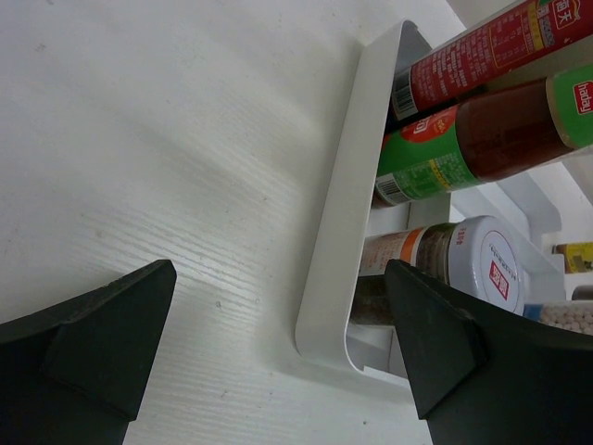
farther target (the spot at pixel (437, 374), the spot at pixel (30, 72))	spot at pixel (30, 72)
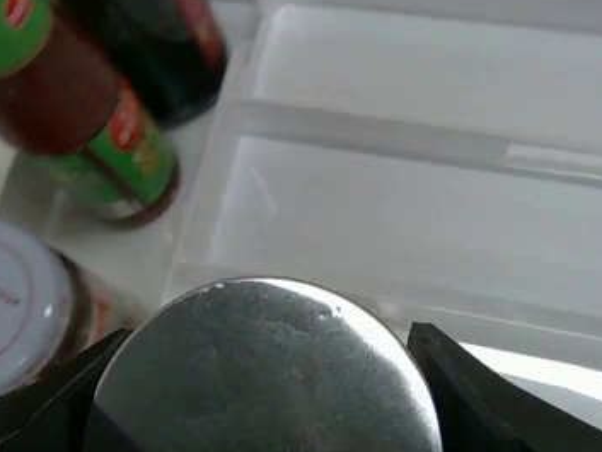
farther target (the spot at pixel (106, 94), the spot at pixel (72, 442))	spot at pixel (106, 94)
